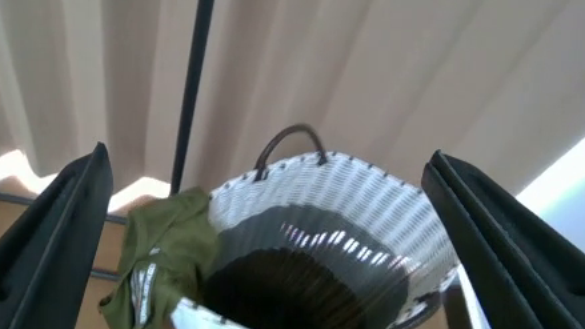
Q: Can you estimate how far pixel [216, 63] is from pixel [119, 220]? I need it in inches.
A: 18.7 inches
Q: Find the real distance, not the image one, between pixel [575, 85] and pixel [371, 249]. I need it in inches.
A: 19.4 inches
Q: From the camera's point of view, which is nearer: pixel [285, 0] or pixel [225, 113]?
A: pixel [285, 0]
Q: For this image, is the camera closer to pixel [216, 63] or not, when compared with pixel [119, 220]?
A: yes
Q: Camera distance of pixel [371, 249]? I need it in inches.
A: 35.9 inches
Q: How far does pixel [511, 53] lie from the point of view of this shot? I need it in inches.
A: 35.6 inches
